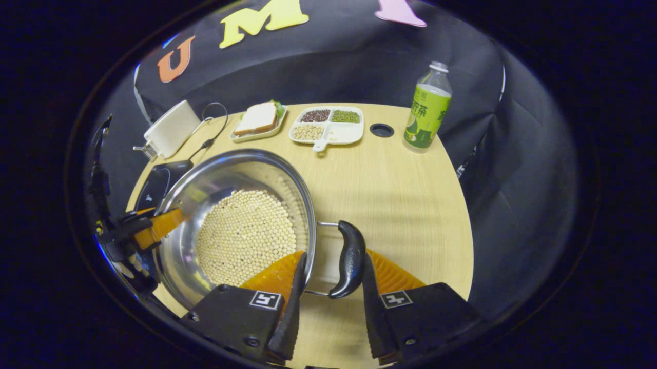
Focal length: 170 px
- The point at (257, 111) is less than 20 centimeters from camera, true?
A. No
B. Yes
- A.
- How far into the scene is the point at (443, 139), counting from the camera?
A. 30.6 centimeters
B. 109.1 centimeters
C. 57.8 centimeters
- C.
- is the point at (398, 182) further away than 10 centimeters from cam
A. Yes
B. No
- A.
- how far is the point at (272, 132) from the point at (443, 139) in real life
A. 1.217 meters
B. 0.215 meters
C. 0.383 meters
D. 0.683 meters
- D.
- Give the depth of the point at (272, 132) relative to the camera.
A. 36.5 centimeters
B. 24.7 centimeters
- A.
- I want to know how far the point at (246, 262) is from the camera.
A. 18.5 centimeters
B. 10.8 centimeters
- A.
